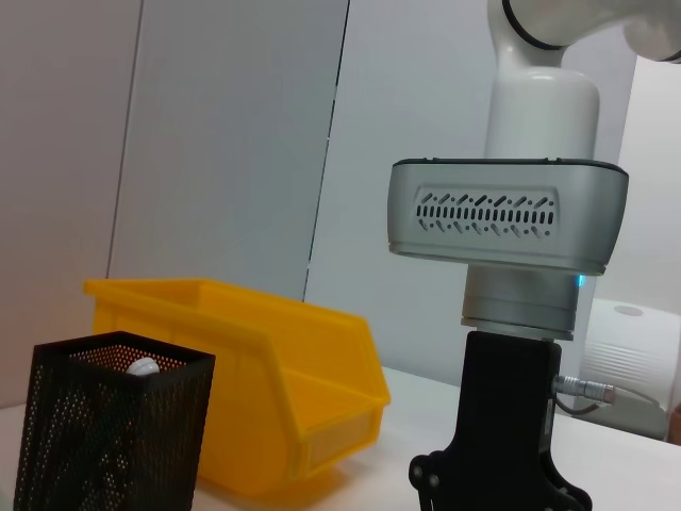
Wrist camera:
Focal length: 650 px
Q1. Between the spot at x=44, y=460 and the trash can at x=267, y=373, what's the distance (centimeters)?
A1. Approximately 14.0 cm.

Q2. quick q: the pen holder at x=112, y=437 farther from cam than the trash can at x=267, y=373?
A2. No.

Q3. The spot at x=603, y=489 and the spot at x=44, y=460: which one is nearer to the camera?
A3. The spot at x=44, y=460.

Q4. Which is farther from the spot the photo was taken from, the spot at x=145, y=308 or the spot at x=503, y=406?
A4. The spot at x=145, y=308.

